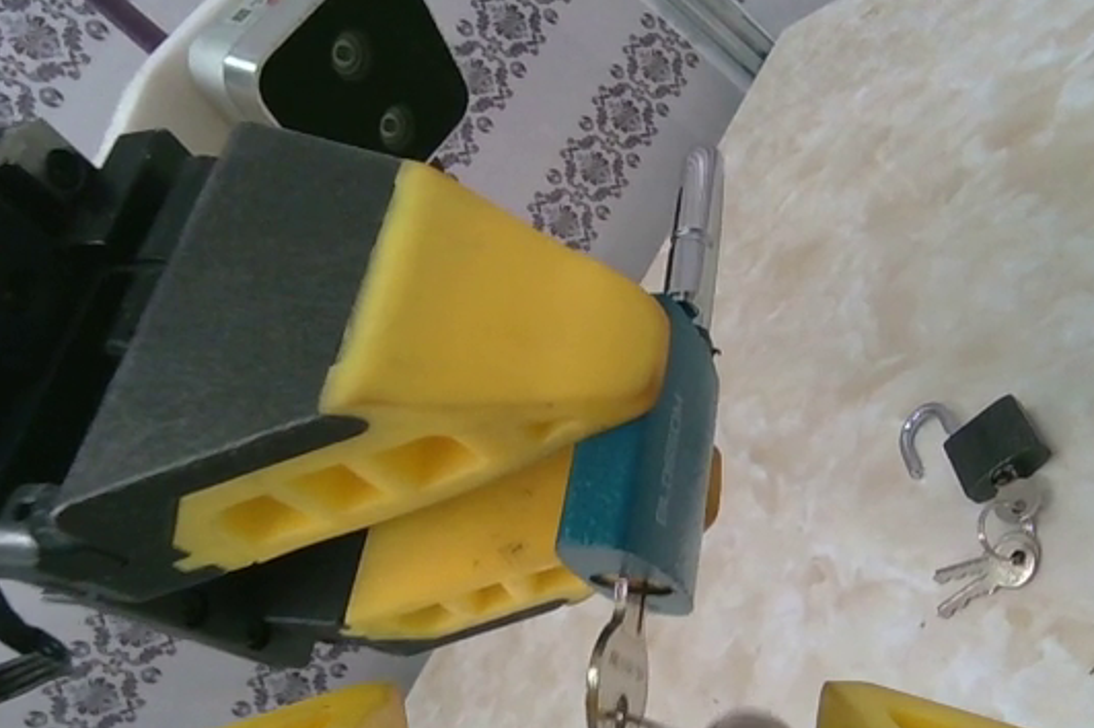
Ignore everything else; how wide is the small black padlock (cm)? 3.0 cm
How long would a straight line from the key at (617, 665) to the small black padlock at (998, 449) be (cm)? 22.8 cm
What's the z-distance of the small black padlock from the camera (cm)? 28.6 cm
